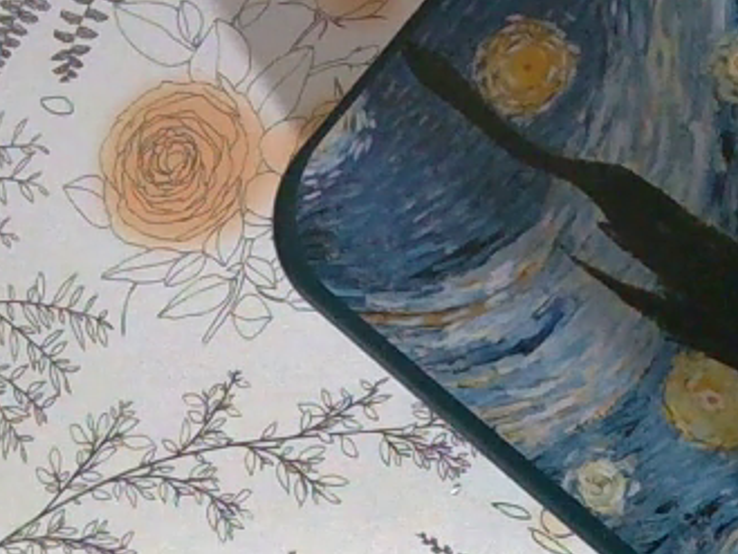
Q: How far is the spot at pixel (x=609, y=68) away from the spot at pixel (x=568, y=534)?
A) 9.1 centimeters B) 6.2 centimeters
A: A
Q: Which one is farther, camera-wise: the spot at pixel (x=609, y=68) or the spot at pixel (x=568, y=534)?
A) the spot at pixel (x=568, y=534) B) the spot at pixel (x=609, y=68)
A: A
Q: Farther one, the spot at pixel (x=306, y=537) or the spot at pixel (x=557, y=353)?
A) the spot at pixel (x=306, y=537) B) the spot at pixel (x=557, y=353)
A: A
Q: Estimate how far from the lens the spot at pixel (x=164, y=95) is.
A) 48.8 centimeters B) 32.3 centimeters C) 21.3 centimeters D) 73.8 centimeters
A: C
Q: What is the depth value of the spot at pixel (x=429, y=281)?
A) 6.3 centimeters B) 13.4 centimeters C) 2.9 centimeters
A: B
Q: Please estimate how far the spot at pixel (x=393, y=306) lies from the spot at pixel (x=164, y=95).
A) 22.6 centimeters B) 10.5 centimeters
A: B
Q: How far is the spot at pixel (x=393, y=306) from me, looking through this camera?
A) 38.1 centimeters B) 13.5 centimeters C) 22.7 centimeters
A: B
